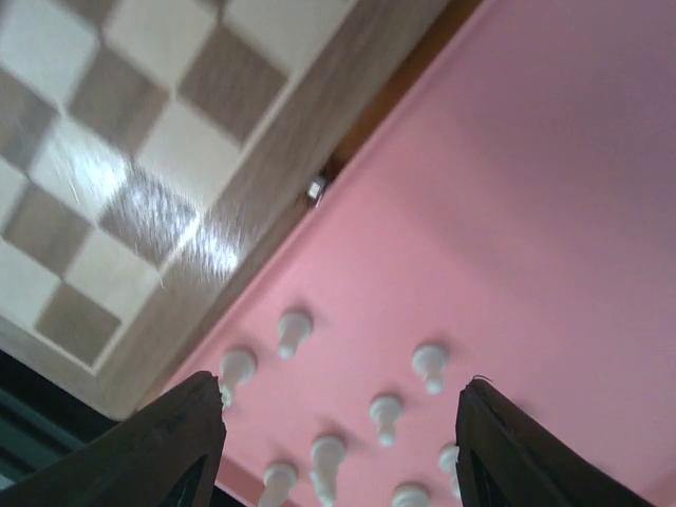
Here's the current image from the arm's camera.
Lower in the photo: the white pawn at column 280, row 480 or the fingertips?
the white pawn at column 280, row 480
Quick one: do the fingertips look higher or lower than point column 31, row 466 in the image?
higher
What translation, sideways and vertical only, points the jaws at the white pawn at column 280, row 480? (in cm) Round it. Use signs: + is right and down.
-3, 13
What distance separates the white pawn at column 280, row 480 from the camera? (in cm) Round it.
21
